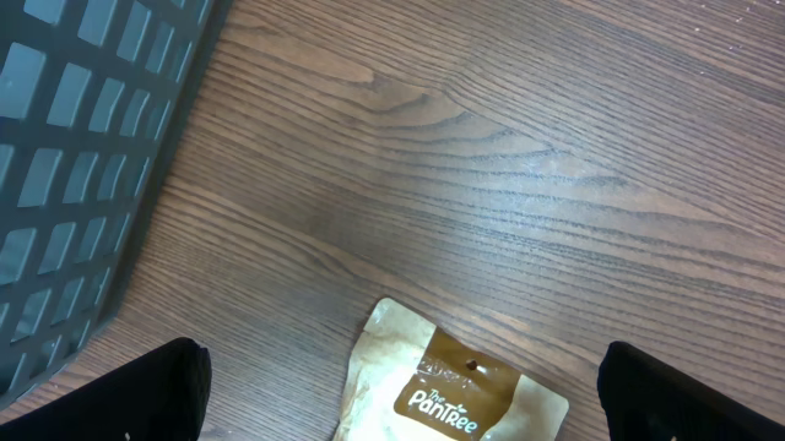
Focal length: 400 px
Q1. What's the vertical misalignment between the gripper heading and the tan pouch at (x=432, y=391), seen in the wrist cam? Use centimetres.
A1. 15 cm down

Q2. How far does the hand need to go straight ahead to be even with the tan pouch at (x=432, y=391)? Use centimetres.
A2. approximately 12 cm

Q3. Quick one: is the tan pouch at (x=432, y=391) leftward of the tool tip? Answer yes or no.
A3. no

